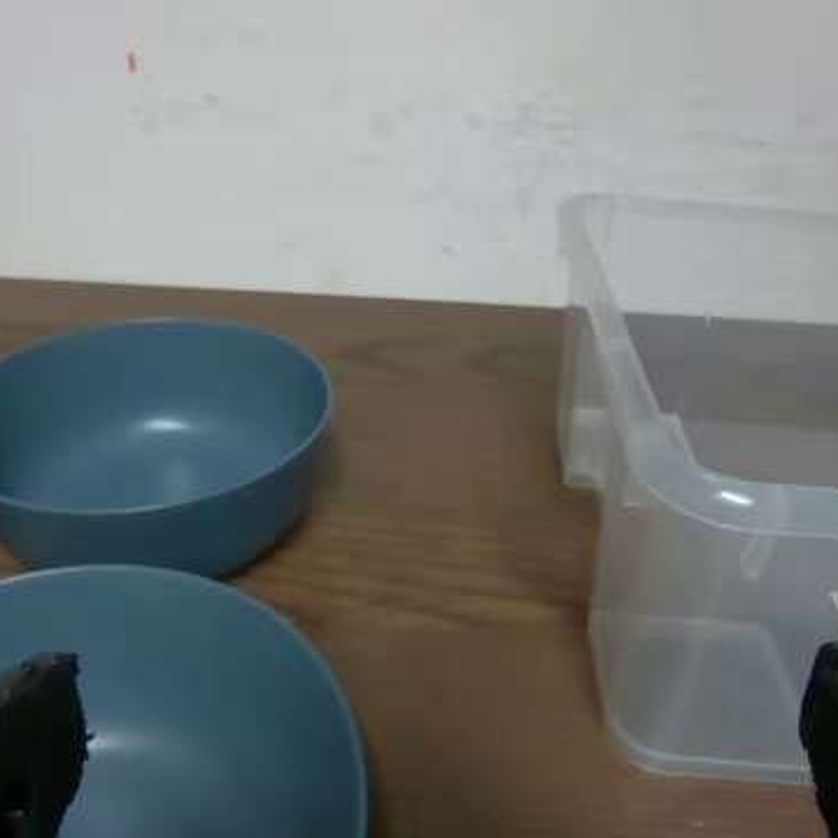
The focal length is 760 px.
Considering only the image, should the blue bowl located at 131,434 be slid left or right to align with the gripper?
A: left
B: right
B

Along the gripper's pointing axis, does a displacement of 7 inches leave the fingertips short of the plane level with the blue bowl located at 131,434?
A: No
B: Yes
B

